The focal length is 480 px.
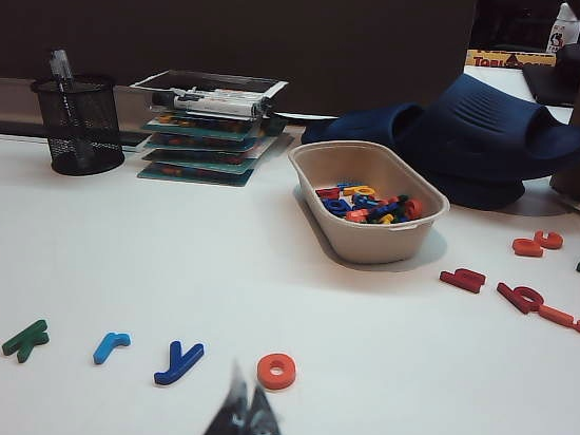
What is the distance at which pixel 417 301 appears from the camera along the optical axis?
0.38 meters

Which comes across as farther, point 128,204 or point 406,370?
point 128,204

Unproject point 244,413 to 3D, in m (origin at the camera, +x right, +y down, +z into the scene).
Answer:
(-0.027, 0.114, 0.283)

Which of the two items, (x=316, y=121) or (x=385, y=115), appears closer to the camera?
(x=385, y=115)

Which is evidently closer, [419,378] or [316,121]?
[419,378]

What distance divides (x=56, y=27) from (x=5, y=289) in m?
0.50

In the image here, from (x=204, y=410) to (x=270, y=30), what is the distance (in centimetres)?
53.9

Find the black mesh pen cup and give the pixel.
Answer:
(77, 124)

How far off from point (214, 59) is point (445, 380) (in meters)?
0.56

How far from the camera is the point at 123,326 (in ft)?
1.14

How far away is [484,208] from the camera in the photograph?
508 mm

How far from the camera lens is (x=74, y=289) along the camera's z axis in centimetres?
38.2

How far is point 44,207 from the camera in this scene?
50.0cm

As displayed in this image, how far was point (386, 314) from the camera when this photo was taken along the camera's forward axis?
1.185 feet

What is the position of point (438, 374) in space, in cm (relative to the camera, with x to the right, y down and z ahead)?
(9.5, 10.1, 31.1)

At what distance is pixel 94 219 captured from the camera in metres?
0.48

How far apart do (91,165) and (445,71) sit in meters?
0.48

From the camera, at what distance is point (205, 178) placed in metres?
0.57
